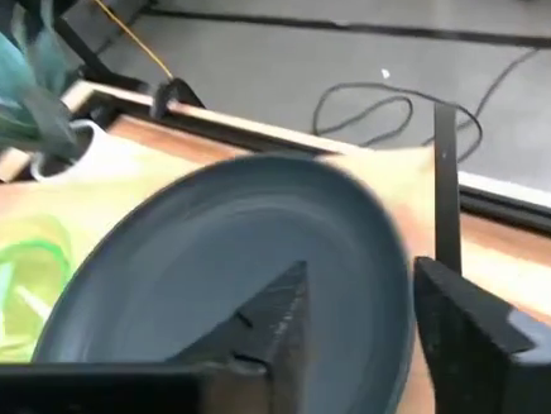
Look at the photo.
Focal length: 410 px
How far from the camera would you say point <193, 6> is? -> Around 2.69 m
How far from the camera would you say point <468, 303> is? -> Around 0.07 m
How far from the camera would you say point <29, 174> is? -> Around 0.66 m
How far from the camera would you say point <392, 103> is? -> Around 1.60 m
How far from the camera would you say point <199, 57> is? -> Around 2.33 m
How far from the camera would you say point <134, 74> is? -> Around 2.48 m
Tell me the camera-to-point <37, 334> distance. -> Around 0.28 m
